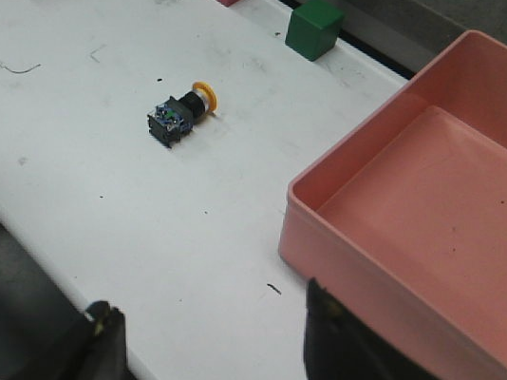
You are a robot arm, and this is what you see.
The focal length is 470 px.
Estimate the distance between the camera and the salmon plastic bin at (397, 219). Use meters.
=> The salmon plastic bin sits about 0.480 m away.
Could you tell me how far to the left or right the salmon plastic bin is from the fingers (meters)?
=> Approximately 0.193 m to the right.
